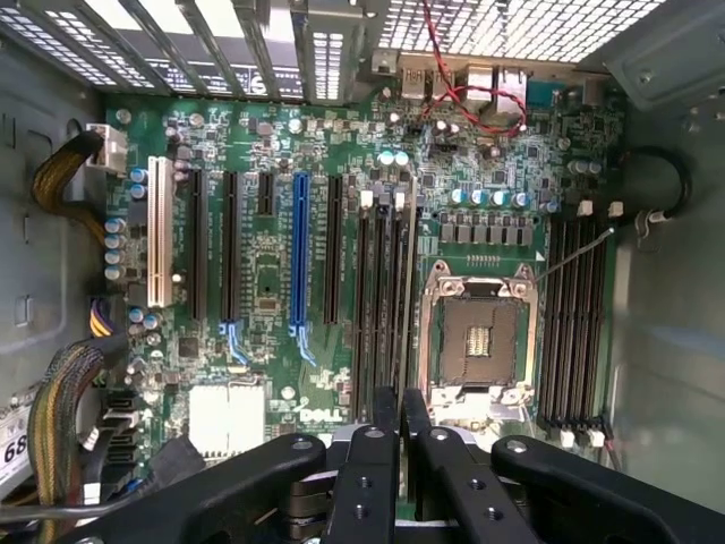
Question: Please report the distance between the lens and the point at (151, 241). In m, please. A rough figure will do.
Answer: 0.25 metres.

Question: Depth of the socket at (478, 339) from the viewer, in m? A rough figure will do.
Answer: 0.29 metres.

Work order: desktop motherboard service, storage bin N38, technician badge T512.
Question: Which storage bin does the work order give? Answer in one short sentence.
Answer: The storage bin is N38.

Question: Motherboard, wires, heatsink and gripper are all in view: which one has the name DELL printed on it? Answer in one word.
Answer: Motherboard

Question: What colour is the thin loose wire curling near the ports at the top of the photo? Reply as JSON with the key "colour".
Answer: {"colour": "red"}

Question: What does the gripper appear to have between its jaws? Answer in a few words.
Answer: A thin strip seen edge-on

